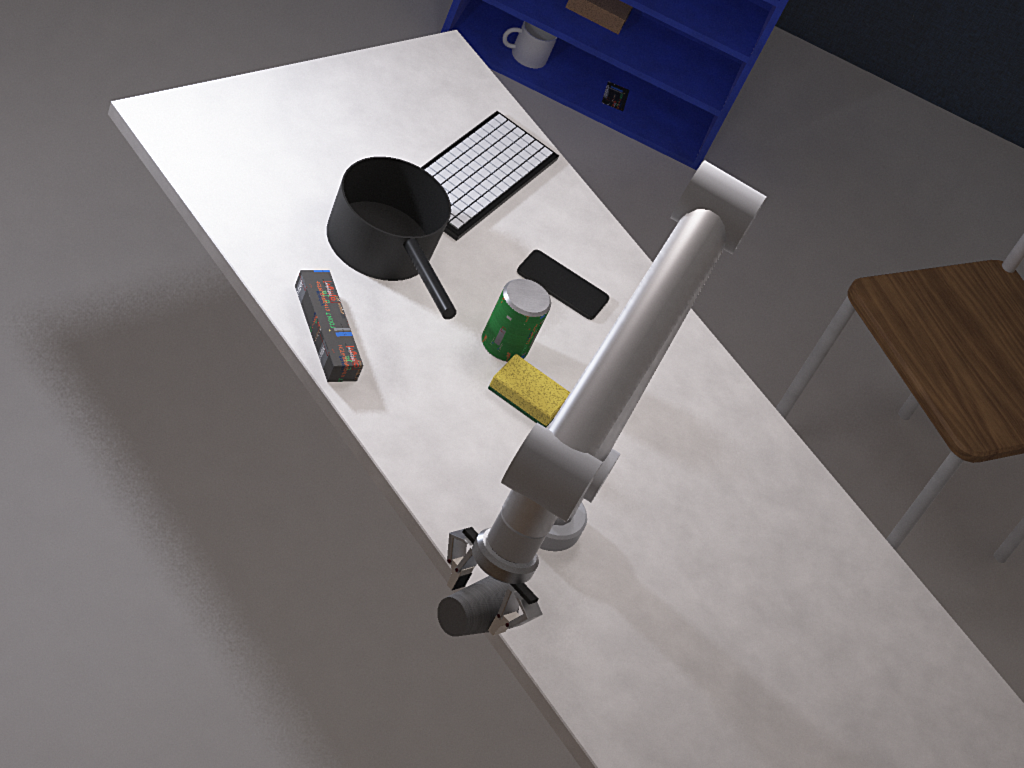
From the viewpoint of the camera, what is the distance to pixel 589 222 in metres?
3.459

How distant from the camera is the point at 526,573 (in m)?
2.411

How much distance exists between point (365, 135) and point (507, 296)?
18.15 inches

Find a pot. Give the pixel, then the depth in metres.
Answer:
[391,223], 3.298 metres

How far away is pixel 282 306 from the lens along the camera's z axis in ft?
10.212

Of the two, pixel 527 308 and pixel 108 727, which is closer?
pixel 527 308

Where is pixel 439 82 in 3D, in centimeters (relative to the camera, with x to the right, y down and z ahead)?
(-12.0, -49.8, 356.8)

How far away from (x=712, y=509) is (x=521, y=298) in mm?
412

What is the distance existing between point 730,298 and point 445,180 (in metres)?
1.390

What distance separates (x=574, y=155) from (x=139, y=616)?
1667 millimetres

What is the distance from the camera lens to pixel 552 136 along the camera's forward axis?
15.788ft

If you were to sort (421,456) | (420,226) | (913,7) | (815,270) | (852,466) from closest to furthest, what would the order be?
(421,456), (420,226), (852,466), (815,270), (913,7)

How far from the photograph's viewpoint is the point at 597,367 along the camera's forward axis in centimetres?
239.9

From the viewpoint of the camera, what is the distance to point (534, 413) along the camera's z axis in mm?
3115

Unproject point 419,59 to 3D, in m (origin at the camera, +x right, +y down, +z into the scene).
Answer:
(-0.154, -0.540, 3.590)

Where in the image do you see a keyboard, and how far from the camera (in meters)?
[487,170], 3.436 meters

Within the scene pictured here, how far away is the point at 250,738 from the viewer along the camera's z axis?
3.527m

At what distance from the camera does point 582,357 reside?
324.8cm

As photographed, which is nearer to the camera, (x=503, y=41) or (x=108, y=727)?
(x=108, y=727)
